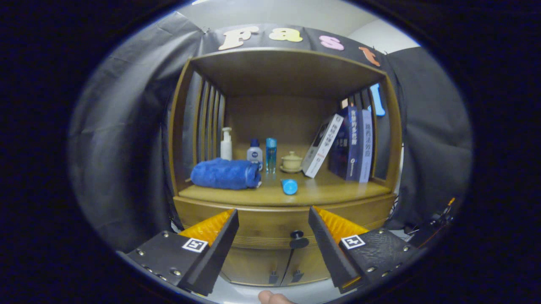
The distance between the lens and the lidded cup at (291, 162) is four hundred ninety-seven millimetres.
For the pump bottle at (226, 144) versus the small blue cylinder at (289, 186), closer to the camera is the small blue cylinder.
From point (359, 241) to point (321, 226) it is forty-three millimetres.
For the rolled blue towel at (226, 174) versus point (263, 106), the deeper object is point (263, 106).
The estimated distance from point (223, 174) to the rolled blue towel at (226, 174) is seven millimetres.
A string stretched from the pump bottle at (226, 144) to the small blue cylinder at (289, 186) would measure three hundred six millimetres.
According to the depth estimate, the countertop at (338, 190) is three hundred sixteen millimetres from the camera.
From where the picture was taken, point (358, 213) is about two hundred forty-four millimetres away.
